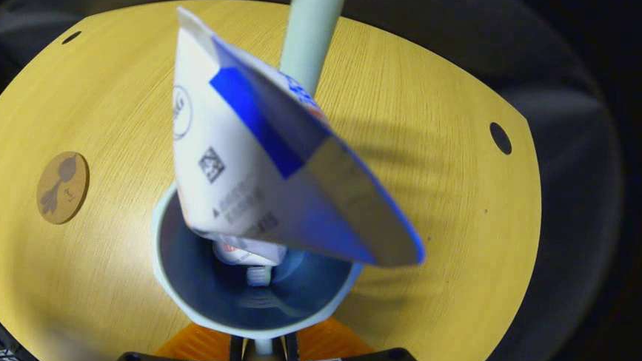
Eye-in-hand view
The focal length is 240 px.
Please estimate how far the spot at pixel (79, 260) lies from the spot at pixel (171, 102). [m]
I'd say 0.198 meters.

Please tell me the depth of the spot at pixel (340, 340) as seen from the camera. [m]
The spot at pixel (340, 340) sits about 0.084 meters away.

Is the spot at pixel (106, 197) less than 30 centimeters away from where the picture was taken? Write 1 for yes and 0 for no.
1

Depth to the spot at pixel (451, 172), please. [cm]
Its depth is about 22.6 centimeters.

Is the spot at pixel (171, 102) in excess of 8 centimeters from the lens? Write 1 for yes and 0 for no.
1

